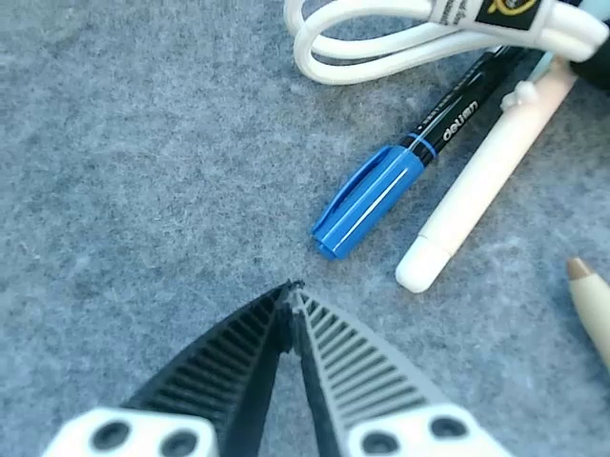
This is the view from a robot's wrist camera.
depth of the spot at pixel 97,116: 158 millimeters
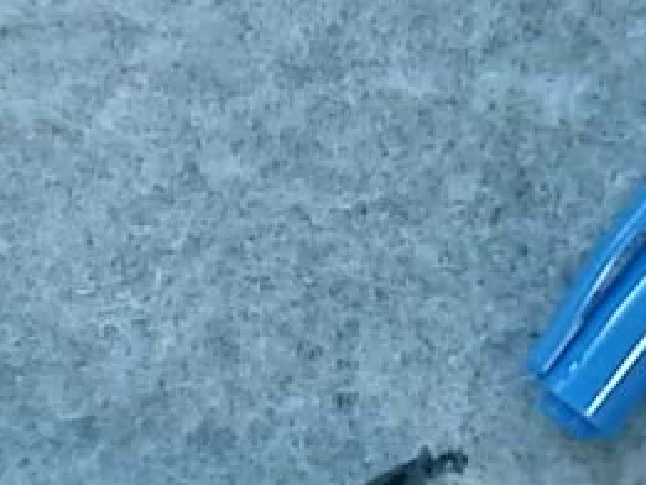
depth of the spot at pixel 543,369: 131 millimeters
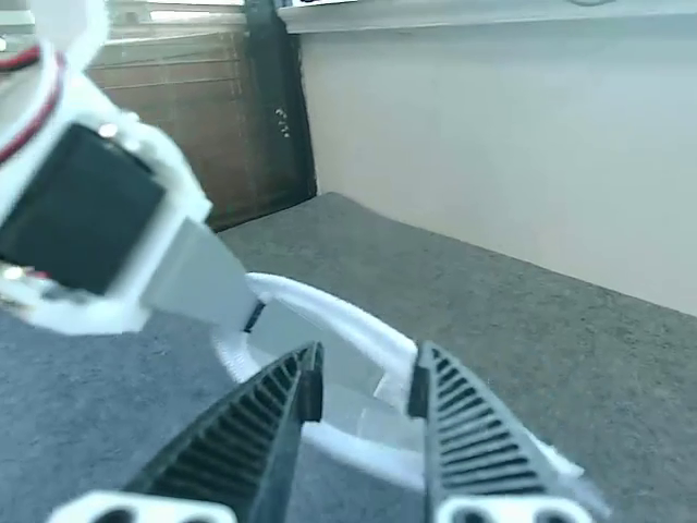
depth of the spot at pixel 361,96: 587 millimeters
